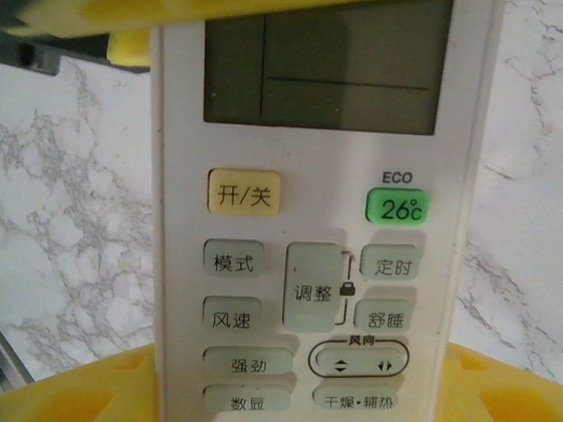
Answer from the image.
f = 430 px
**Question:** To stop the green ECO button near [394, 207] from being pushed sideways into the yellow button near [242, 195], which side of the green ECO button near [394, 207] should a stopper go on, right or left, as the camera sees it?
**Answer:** left

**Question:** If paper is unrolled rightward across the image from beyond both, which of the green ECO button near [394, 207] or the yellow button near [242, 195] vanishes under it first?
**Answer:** the yellow button

